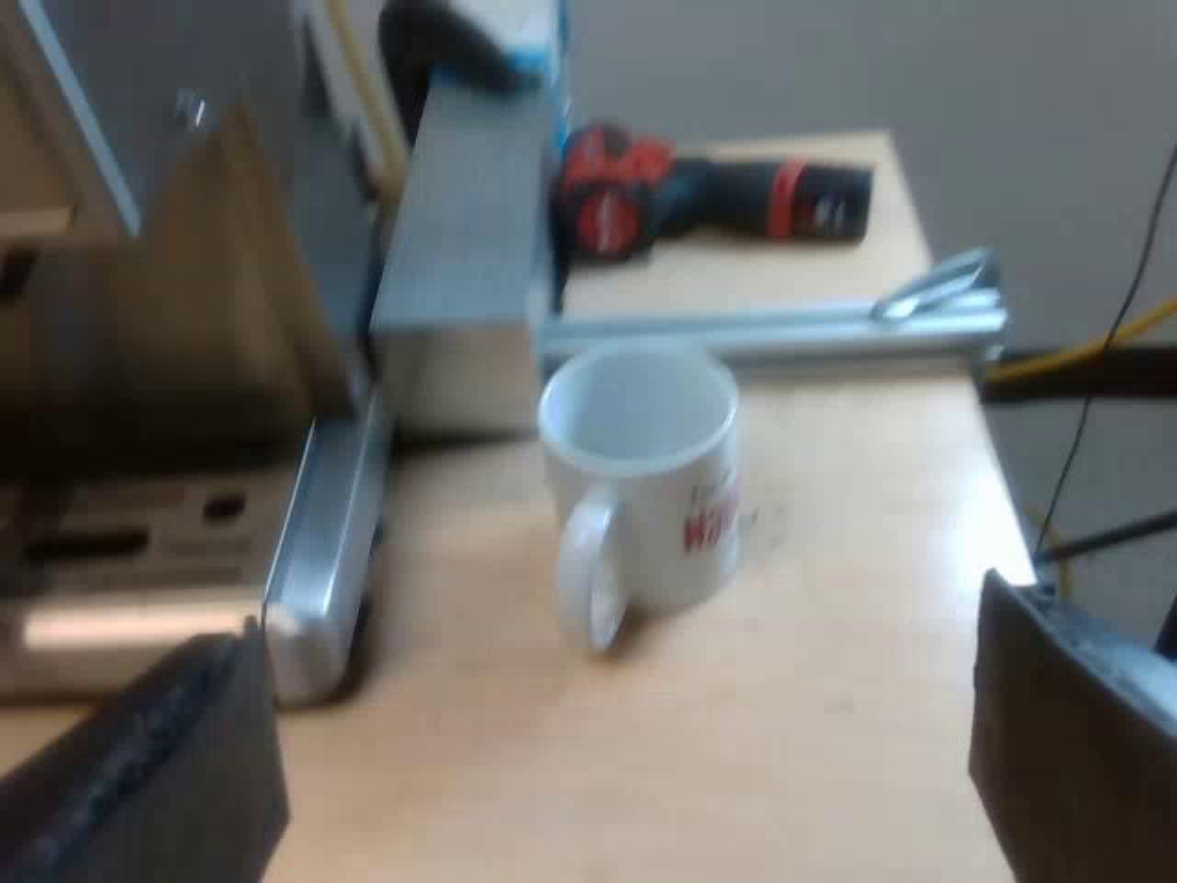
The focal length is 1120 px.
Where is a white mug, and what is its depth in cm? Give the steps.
Location: (639, 427)
Edge pixels: (639, 341), (639, 606)
Apparent size = 606 - 341 = 265 px
Actual size ~ 11.4 cm
Distance = focal length * actual size / apparent size = 1120 * 11.4 / 265 = 48.2 cm
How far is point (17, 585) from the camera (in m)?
0.46
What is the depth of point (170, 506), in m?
0.49
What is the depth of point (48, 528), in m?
0.48
